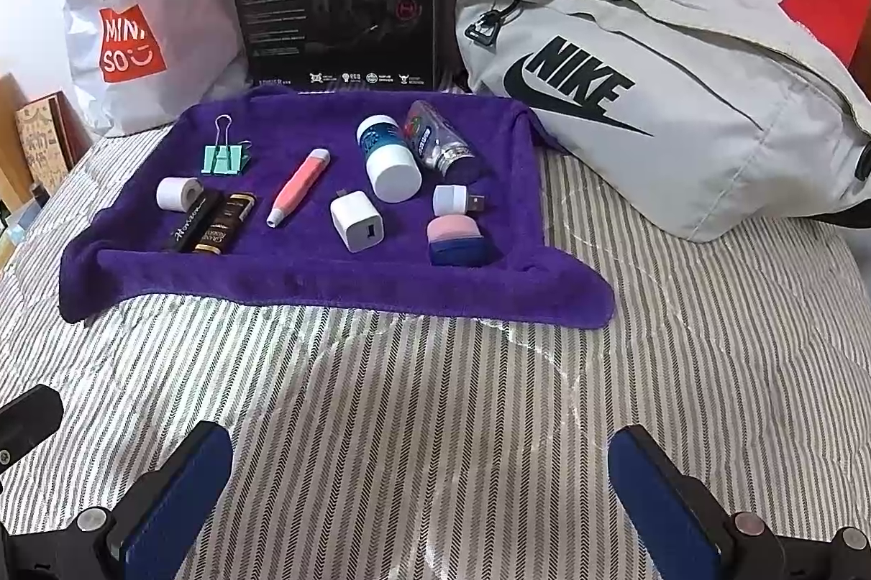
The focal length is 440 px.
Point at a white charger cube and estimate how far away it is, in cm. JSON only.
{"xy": [355, 221], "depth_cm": 27.5}
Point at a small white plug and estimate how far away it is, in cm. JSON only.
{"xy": [457, 198], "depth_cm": 29.4}
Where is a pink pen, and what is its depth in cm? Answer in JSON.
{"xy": [298, 185], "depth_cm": 32.1}
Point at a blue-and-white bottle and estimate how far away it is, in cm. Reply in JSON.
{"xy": [389, 157], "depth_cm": 30.0}
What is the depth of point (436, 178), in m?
0.336
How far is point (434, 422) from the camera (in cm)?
22.9
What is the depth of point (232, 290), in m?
0.266
